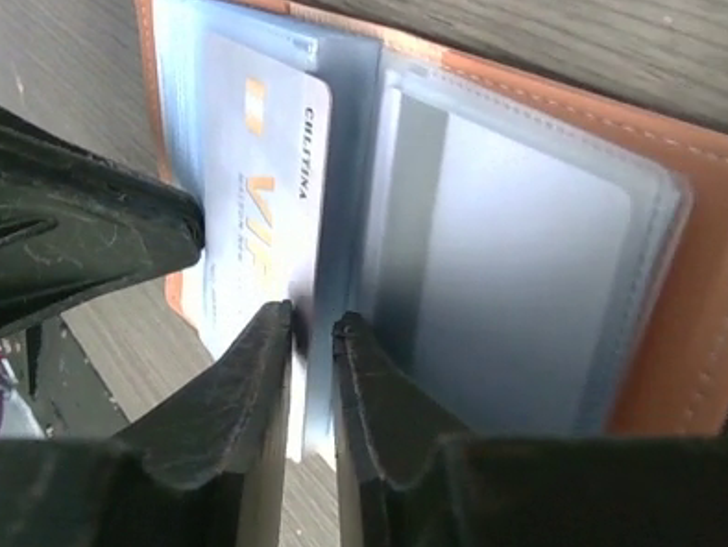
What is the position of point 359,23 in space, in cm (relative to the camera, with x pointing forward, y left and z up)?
(13.6, 0.1, 4.8)

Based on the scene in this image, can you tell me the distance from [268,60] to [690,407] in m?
0.096

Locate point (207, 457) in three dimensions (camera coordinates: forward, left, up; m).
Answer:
(0.074, 0.016, -0.019)

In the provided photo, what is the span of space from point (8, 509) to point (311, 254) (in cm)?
11.3

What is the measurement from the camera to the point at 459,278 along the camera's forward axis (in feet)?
0.404

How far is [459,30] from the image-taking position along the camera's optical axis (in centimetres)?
12.0

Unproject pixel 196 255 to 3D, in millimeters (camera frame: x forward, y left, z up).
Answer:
(186, 43, 5)

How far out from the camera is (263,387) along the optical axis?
10.0cm

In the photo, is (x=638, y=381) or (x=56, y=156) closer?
(x=638, y=381)

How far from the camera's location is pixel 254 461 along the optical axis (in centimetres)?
7.2

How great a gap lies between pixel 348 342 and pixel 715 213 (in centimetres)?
5.8

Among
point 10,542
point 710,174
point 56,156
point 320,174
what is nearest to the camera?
point 10,542

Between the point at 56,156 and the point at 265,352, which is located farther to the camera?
the point at 56,156

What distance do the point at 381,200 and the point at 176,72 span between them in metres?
0.075

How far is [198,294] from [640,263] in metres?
0.131

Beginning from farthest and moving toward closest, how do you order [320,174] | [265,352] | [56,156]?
[56,156]
[320,174]
[265,352]

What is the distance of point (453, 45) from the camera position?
0.122 m

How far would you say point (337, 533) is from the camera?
7.49 inches

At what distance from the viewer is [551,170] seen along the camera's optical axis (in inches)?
4.14

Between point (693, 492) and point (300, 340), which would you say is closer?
point (693, 492)

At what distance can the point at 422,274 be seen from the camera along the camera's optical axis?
130mm

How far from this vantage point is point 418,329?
0.134m
